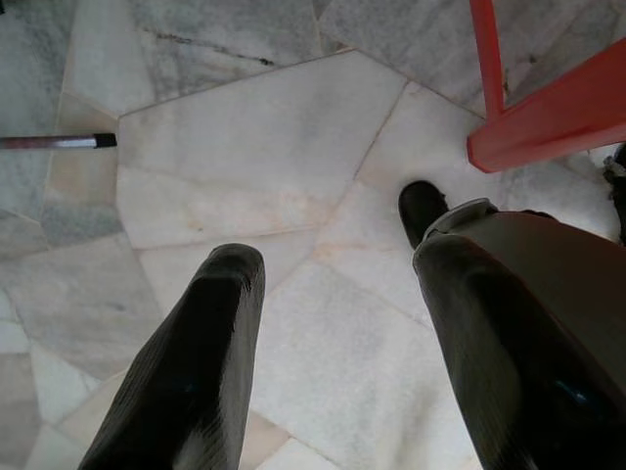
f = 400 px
The point at <410, 316> is at a depth of 652 millimetres.
A straight line from the point at <91, 192> to the point at <344, 440> would be 643 millimetres long.
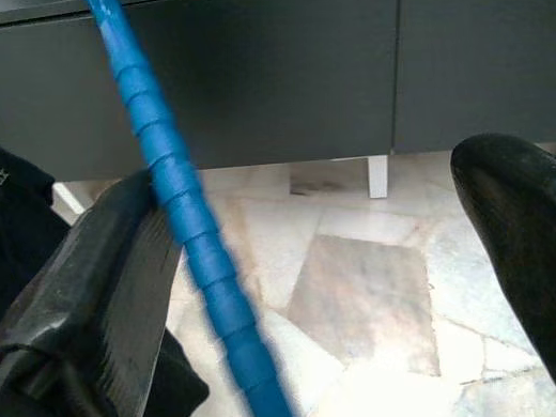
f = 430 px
The point at <119, 197> is at a depth of 78 millimetres.
A straight line from the point at <277, 319> to the point at <404, 60> would be 570 millimetres long.
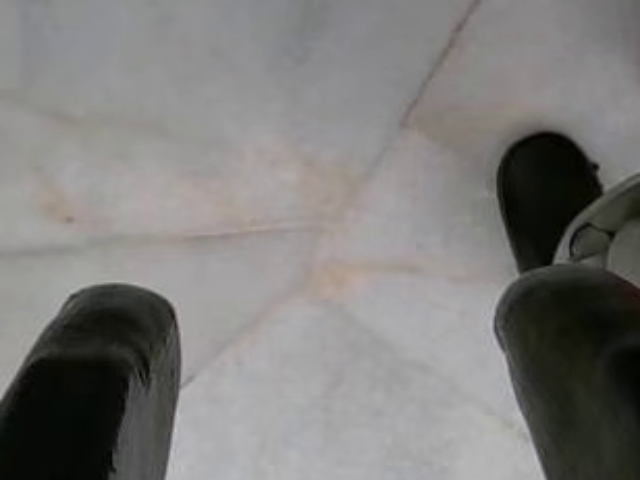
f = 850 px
The point at <466, 408> is at a depth of 654 millimetres.
A straight line from the point at <109, 410> to the point at <140, 152> would be 615 millimetres long.
